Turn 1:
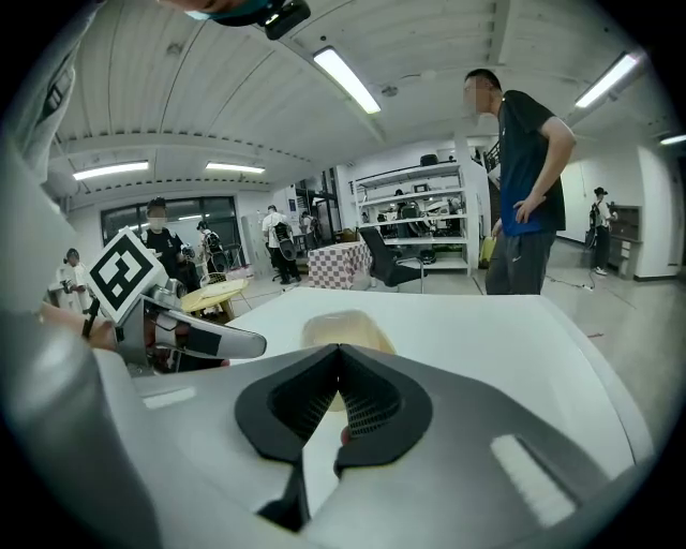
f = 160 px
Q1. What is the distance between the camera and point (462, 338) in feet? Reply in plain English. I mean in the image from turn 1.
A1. Close to 0.8 ft.

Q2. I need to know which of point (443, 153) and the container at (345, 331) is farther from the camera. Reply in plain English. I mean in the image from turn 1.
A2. point (443, 153)

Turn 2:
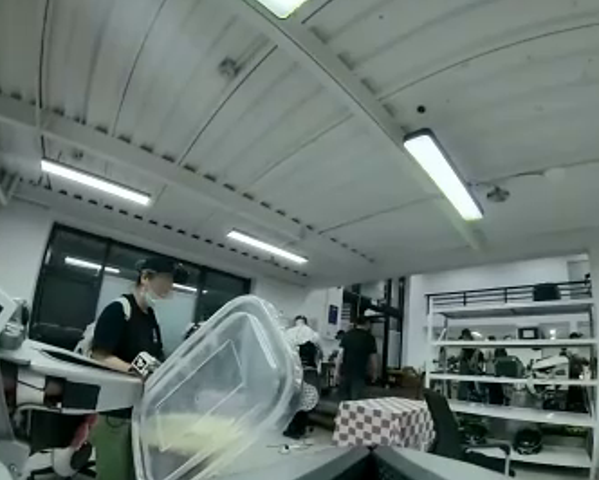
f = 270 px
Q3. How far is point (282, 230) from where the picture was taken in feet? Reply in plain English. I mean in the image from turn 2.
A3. Roughly 12.7 ft.

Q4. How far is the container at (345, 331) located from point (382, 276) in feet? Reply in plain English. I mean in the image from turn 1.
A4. approx 4.7 ft

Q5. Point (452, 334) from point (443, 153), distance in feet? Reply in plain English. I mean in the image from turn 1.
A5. The distance is about 32.0 ft.

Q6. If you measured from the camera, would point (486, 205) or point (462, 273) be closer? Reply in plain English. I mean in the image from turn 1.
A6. Point (462, 273), it seems.

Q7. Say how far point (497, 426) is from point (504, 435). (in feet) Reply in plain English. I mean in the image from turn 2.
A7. Best guess: 0.5 ft.

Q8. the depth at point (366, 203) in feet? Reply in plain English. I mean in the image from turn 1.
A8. Its depth is about 10.0 ft.

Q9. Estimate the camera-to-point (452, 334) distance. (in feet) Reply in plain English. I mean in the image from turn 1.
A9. 0.9 ft, roughly.

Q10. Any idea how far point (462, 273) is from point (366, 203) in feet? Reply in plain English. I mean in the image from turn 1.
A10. My estimate is 7.5 ft.

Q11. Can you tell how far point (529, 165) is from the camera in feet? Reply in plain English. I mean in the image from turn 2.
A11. 6.6 ft or so.

